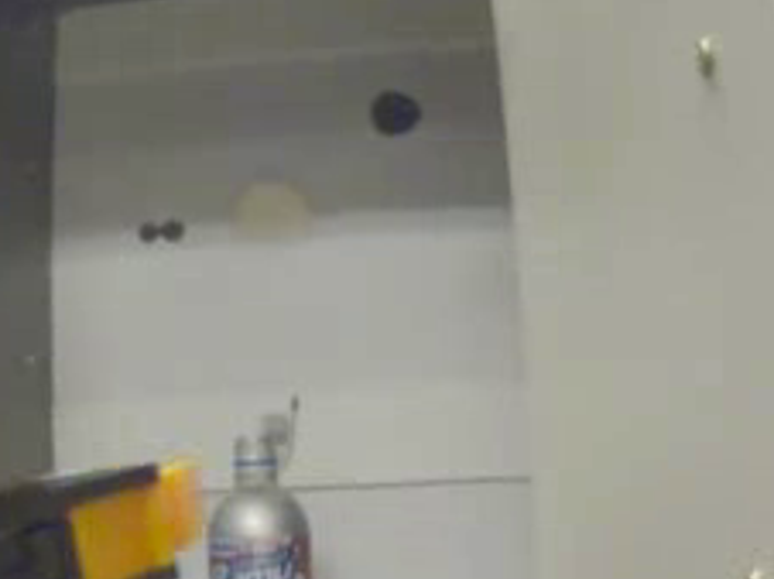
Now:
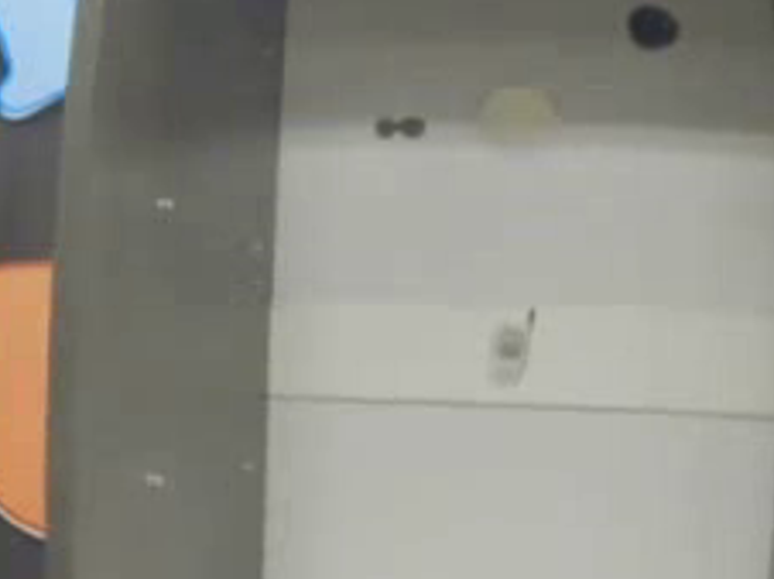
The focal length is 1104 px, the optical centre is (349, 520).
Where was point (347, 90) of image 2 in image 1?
[113, 198]
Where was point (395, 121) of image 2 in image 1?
[156, 226]
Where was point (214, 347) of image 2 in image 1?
out of view
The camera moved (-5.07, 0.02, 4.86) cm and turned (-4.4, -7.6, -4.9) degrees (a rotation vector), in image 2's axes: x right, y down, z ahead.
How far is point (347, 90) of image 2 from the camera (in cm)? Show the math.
Match in image 1: (113, 198)
Lens distortion: too large to triangulate
Estimated depth ≈ 75.9 cm
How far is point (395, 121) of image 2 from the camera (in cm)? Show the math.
Match in image 1: (156, 226)
Lens distortion: too large to triangulate
Estimated depth ≈ 75.2 cm
